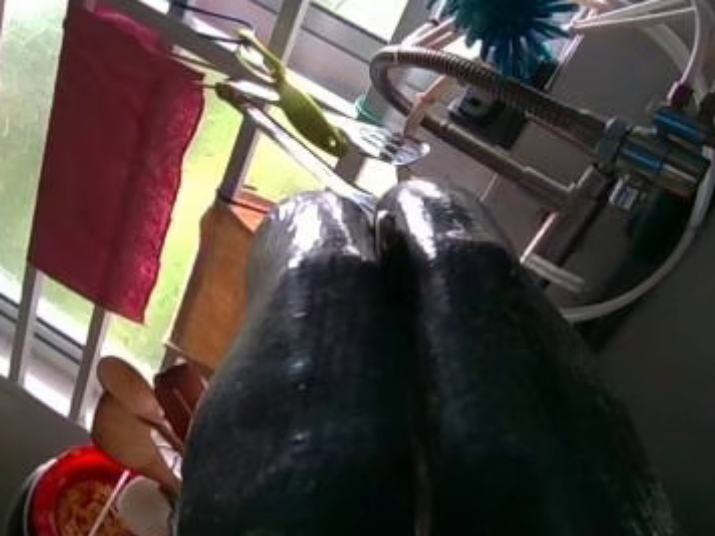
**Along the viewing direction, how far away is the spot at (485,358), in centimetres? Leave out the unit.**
6.4

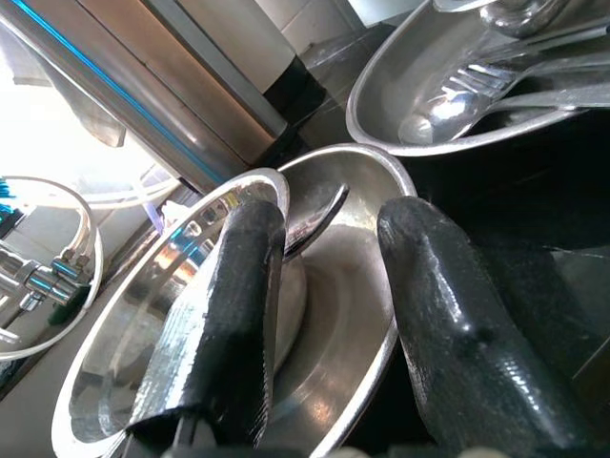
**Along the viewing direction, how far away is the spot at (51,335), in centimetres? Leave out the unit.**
50.5

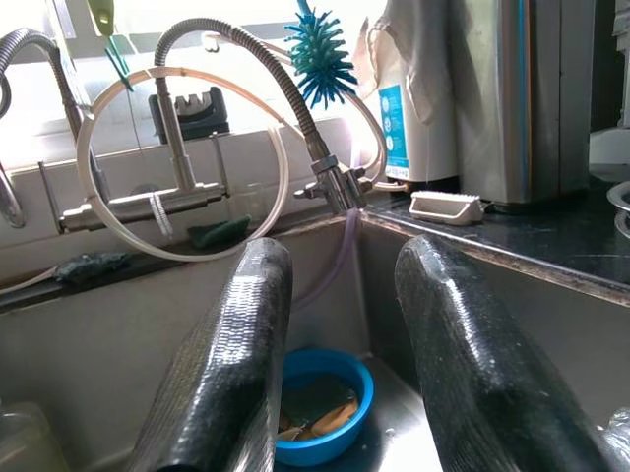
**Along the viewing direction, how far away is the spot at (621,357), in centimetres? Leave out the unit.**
23.3

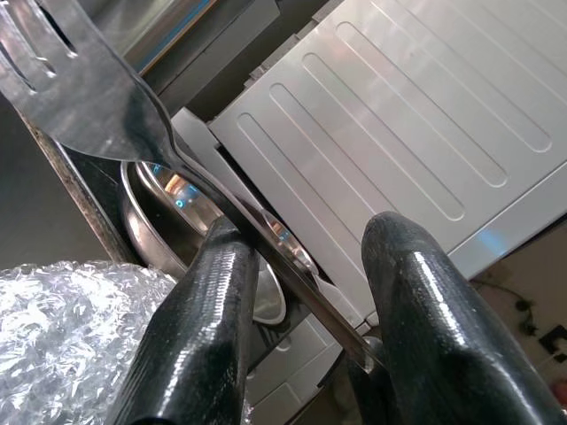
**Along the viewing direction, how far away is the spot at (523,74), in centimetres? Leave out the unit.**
56.6

